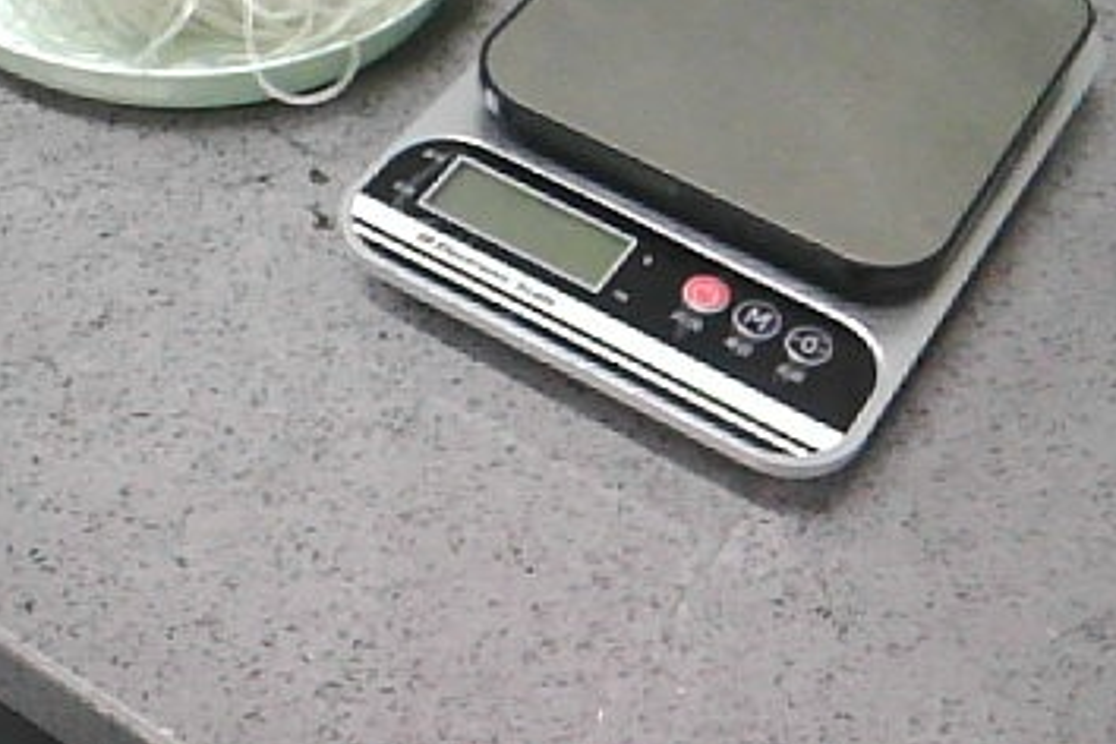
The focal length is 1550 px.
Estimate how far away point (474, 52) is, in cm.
46.8
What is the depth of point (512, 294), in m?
0.39
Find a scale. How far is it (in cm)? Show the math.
Position in the image: (729, 162)
Opposite edges: (525, 3), (967, 277)
Apparent size = √((967 - 525)² + (277 - 3)²) = 520 px
Actual size ≈ 14.1 cm
Distance = focal length × actual size / apparent size = 1550 × 14.1 / 520 = 42.0 cm
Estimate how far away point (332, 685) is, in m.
0.35
